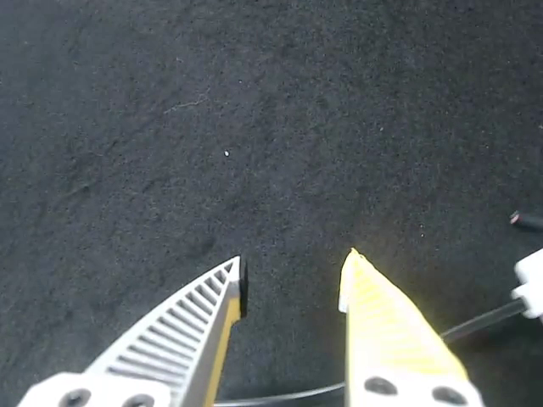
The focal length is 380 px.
Q: Guess how far the surface at (x=450, y=253) is from the lens.
A: About 0.169 metres
Q: Quick one: how much further out is the surface at (x=533, y=190) than the surface at (x=356, y=391)?
A: About 0.100 metres
Q: 0.1 metres — is the surface at (x=406, y=126) closer than that to the camera? True or false?
A: False
Q: From where this photo was taken, how far away is the surface at (x=75, y=216)?
A: About 0.195 metres
Q: Range to the surface at (x=45, y=338)?
A: About 0.179 metres
Q: From this vantage point, how far off is the surface at (x=141, y=312)?
A: About 0.177 metres
